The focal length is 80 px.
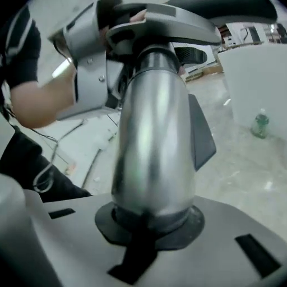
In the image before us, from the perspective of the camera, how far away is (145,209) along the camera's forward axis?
11.1cm

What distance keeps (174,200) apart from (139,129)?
0.118 m

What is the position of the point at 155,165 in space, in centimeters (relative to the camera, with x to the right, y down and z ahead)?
(1.4, 2.7, 9.9)

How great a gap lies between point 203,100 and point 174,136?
1673 mm

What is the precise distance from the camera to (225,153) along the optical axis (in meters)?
0.440

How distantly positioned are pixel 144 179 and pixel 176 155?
5.1 centimetres

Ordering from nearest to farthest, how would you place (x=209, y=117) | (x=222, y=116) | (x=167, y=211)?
(x=167, y=211)
(x=222, y=116)
(x=209, y=117)

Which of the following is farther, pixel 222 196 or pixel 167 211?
pixel 222 196

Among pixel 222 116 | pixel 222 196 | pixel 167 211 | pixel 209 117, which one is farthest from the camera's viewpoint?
pixel 209 117

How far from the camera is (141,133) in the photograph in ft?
0.344

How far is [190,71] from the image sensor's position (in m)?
3.454

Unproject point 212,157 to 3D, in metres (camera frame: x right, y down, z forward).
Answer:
(0.499, 0.104, 0.494)

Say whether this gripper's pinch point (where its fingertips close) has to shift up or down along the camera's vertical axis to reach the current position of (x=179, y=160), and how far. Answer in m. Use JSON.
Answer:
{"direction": "up", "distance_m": 0.034}

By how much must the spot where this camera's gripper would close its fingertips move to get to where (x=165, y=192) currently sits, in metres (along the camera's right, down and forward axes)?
(0.027, 0.018, 0.005)

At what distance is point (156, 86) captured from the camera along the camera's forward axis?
0.340ft

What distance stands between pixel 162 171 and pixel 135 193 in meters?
0.048

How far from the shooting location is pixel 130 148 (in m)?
0.108

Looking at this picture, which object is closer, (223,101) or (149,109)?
(149,109)

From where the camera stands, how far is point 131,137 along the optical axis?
10.8 cm

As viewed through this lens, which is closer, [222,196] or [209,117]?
[222,196]

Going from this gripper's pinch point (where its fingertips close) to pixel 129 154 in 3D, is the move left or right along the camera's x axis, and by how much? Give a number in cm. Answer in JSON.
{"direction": "left", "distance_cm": 2.3}

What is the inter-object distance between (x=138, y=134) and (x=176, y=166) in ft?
0.206

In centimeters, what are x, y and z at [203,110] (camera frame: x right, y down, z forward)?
(82.9, -46.6, 96.8)

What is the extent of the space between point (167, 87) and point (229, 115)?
1.012 meters

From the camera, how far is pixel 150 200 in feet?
0.356

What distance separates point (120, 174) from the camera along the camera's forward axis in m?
0.110

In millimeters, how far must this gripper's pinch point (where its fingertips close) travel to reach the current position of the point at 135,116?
91
